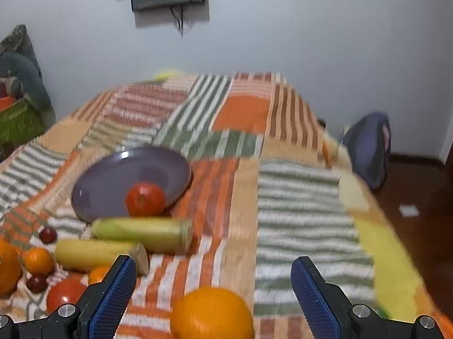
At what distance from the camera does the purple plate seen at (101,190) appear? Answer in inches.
The purple plate seen at (101,190) lies at roughly 14.4 in from the camera.
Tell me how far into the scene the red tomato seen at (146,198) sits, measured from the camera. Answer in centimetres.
The red tomato seen at (146,198) sits 26.9 cm from the camera.
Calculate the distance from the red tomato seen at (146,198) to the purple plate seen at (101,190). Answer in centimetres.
The straight-line distance between the red tomato seen at (146,198) and the purple plate seen at (101,190) is 14.1 cm.
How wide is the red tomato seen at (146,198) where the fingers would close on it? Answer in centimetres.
The red tomato seen at (146,198) is approximately 4.6 cm in width.
